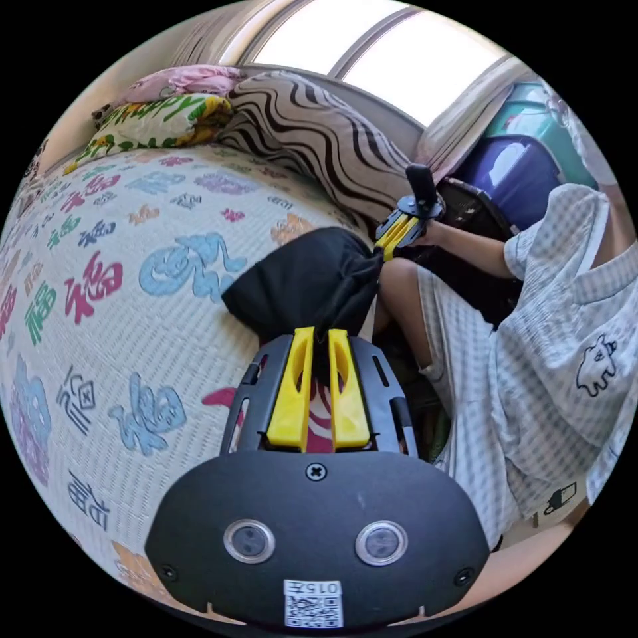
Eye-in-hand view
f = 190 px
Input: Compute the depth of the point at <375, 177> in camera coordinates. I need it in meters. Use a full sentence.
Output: From the lens, the point at <375, 177> is about 0.395m away.
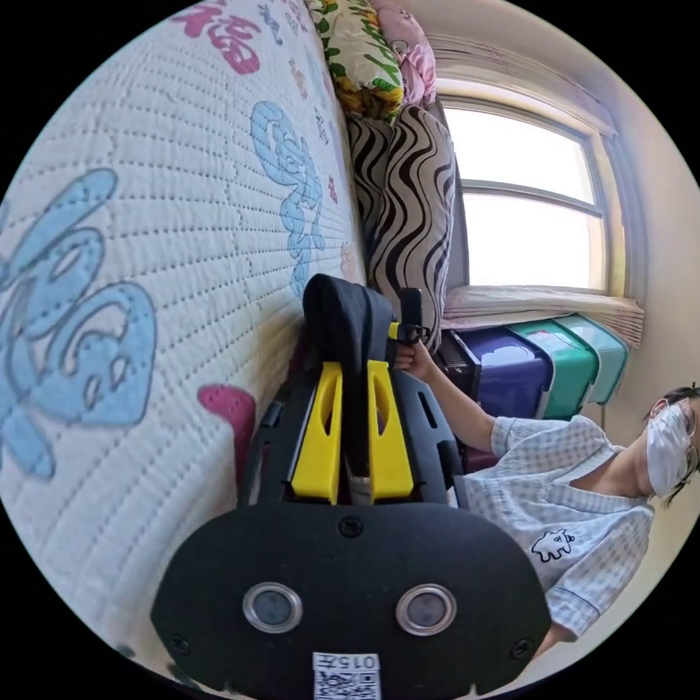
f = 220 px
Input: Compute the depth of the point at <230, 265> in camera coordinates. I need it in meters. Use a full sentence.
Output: From the lens, the point at <230, 265> is about 0.083m away.
